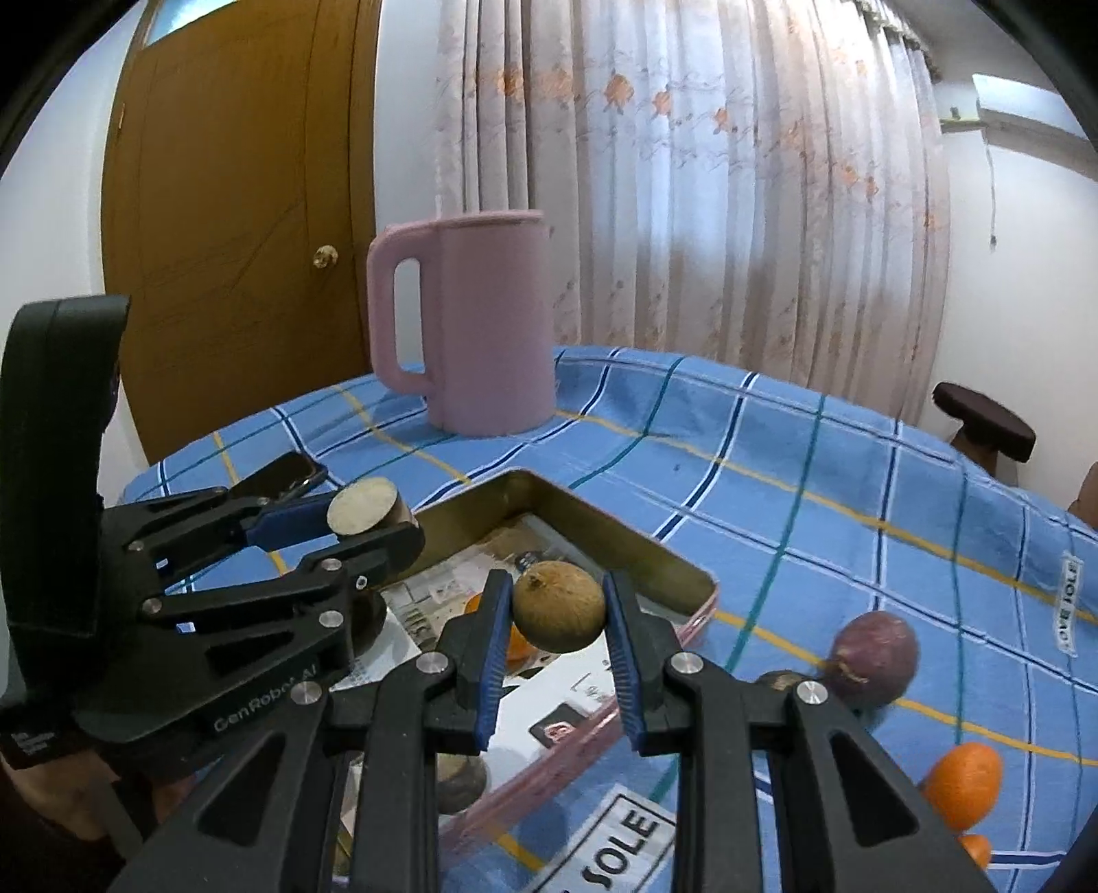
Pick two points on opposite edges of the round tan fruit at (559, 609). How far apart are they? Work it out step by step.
Real span ≈ 2.5 cm
Endpoints: (559, 560), (559, 654)
Span in pixels = 654 − 560 = 94 px
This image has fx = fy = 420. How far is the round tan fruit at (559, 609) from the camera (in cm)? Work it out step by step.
Distance = focal length × real span ÷ span in pixels = 420 × 2.5 ÷ 94 = 11.2 cm
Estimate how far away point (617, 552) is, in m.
0.23
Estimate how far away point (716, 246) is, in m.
1.02
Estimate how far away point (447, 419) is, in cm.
40.8
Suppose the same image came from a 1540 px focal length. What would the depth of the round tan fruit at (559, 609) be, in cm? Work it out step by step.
Distance = focal length × real span ÷ span in pixels = 1540 × 2.5 ÷ 94 = 41.0 cm
